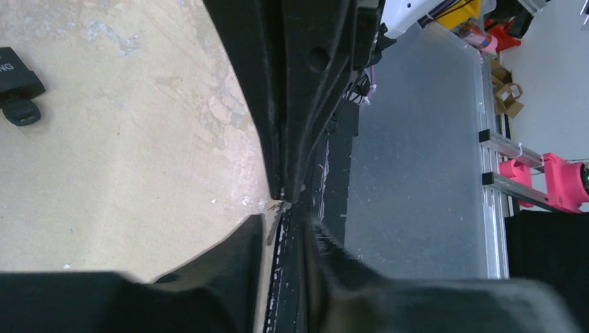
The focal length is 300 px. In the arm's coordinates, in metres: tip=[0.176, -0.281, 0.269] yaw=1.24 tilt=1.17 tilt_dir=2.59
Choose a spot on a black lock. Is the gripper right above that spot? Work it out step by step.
Black lock: at (21, 86)
Where the gripper would land: (193, 240)
Error right in the picture ≈ -0.185 m
Error up in the picture ≈ 0.142 m
Picture right, in the arm's axes = (cos(yaw), sin(yaw)) = (cos(1.24), sin(1.24)) = (0.325, 0.946)
Picture up, in the arm's axes = (-sin(yaw), cos(yaw)) = (-0.946, 0.325)
Move = error right × picture right + error up × picture up = -0.185 × (0.325, 0.946) + 0.142 × (-0.946, 0.325) = (-0.194, -0.129) m
Target = tip + move = (0.176, -0.281) + (-0.194, -0.129) = (-0.018, -0.410) m
Distance to move = √((-0.194)² + (-0.129)²) = 0.233 m
Lined up (within 0.02 m)? 0.233 ≥ 0.02, so no
